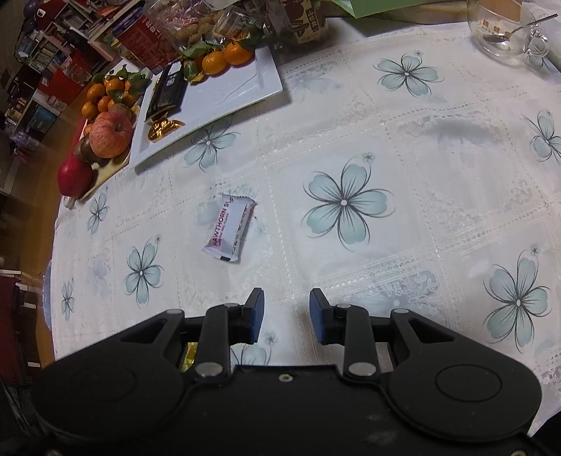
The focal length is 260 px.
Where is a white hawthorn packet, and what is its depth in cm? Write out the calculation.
Position in the image: (223, 246)
Endpoints: (218, 258), (240, 196)
Apparent size = sqrt((240 - 218)^2 + (258 - 196)^2) = 66 px
Actual size: about 6.3 cm
Distance from the camera = focal length * actual size / apparent size = 260 * 6.3 / 66 = 24.8 cm
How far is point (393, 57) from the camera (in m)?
0.253
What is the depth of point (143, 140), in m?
0.343
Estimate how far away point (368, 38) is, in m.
0.275
